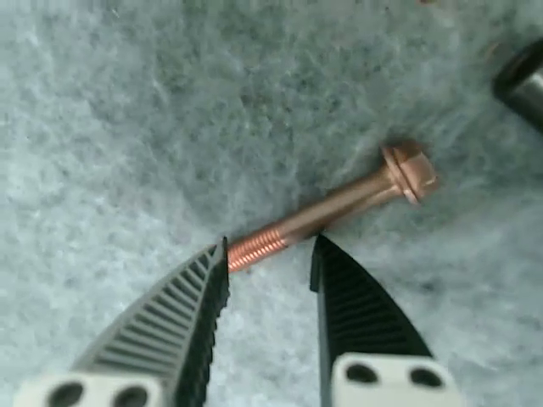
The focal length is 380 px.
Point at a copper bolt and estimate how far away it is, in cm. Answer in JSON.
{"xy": [339, 202], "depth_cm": 13.5}
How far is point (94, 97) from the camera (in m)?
0.142
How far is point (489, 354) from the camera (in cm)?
15.0
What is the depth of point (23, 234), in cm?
16.8
